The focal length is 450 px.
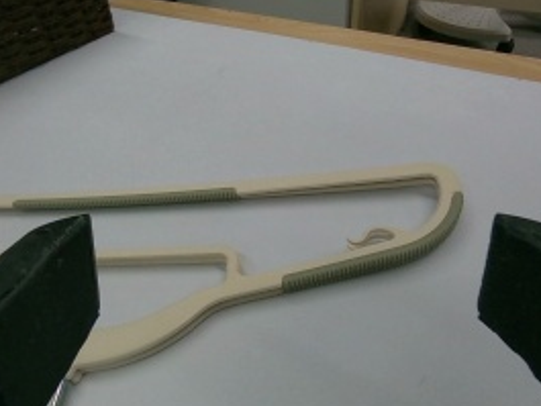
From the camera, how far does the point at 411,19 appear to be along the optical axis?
6.364 feet

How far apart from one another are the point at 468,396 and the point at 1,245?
0.265 meters

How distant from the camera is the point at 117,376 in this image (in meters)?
0.199

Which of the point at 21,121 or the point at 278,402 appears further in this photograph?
the point at 21,121

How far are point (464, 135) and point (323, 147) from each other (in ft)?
0.334

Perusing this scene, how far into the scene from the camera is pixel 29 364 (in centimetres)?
6.9

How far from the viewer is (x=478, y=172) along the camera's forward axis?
11.63 inches

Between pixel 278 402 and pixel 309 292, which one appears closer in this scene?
pixel 278 402

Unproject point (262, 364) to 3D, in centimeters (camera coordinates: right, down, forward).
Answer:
(-0.4, 7.3, 20.1)

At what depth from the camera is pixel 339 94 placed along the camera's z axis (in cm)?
38.1

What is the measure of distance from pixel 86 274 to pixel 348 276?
16.7 cm

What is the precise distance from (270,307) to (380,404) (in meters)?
0.068

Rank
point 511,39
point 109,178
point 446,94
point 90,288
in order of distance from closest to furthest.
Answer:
point 90,288, point 109,178, point 446,94, point 511,39

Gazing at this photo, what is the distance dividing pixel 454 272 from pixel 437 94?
0.189 m

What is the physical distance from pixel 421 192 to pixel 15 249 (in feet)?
0.820

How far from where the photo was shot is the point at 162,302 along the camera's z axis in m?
0.228

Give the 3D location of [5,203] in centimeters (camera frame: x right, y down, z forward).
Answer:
(-17.8, 0.0, 28.8)

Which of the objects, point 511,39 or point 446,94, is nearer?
point 446,94

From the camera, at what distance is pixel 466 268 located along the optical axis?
0.778 feet

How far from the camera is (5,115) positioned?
0.385 m

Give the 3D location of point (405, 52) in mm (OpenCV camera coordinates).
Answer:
(142, -160, 476)

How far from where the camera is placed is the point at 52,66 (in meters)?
0.459

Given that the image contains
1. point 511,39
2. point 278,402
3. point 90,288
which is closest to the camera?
point 90,288
